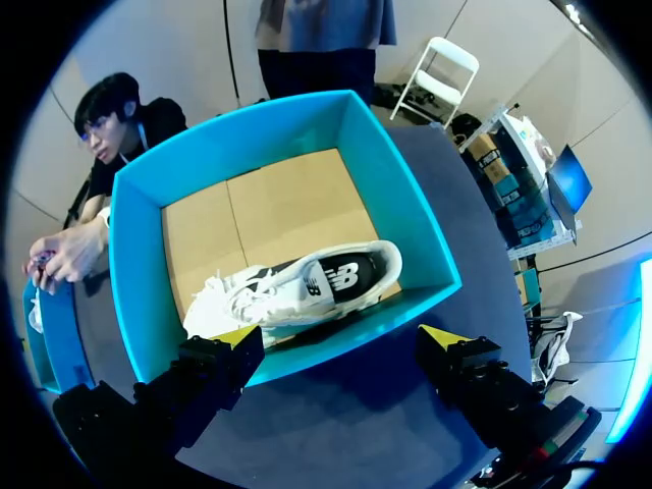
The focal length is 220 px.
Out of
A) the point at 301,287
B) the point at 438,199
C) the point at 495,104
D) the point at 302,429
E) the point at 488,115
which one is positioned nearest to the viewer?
the point at 301,287

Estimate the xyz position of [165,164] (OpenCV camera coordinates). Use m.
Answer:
(-0.248, -0.122, 0.210)

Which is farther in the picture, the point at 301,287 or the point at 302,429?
the point at 302,429

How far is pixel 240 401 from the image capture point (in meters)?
0.250

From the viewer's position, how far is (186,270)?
10.96 inches

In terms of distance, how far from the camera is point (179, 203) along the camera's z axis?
296mm

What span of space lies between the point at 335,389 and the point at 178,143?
16.48 inches

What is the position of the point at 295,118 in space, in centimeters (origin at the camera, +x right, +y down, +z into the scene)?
(-6.4, -19.1, 26.5)

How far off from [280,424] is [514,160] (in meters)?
1.456

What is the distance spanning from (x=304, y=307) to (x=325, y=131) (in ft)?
0.912

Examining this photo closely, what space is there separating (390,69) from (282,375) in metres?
2.073

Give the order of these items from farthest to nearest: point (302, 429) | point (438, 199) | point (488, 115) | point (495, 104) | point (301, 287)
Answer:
point (488, 115) → point (495, 104) → point (438, 199) → point (302, 429) → point (301, 287)

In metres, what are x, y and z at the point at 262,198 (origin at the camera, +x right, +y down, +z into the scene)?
(-0.128, -0.086, 0.328)

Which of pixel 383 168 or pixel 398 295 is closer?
pixel 383 168

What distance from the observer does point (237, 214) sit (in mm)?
314

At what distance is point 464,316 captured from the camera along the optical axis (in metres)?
0.347

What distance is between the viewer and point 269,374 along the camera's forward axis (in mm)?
153

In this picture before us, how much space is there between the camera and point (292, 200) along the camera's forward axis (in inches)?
13.25

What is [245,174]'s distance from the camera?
13.02 inches

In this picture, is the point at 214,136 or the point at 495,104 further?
the point at 495,104

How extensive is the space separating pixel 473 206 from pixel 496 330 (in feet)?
0.937

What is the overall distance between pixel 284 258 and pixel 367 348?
0.617ft

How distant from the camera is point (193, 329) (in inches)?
8.14
